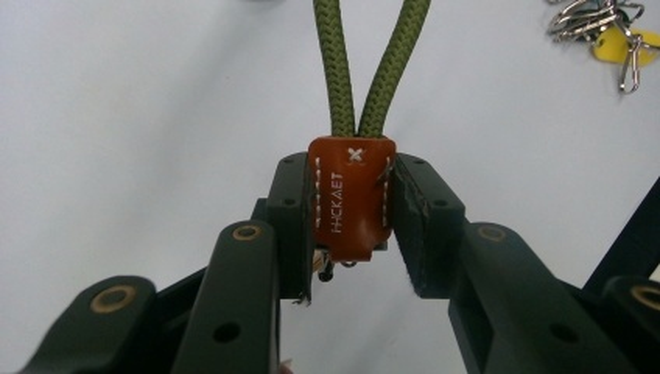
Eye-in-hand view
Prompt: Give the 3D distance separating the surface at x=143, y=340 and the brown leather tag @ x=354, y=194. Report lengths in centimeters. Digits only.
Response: 6.4

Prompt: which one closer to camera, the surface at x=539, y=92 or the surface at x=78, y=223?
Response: surface at x=78, y=223

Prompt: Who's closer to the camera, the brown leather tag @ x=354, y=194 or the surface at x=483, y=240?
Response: surface at x=483, y=240

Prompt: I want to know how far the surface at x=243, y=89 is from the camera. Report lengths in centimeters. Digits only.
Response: 21.4

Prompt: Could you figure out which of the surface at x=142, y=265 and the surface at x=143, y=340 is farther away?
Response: surface at x=142, y=265

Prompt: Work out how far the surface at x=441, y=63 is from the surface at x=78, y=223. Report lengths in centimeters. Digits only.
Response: 25.1

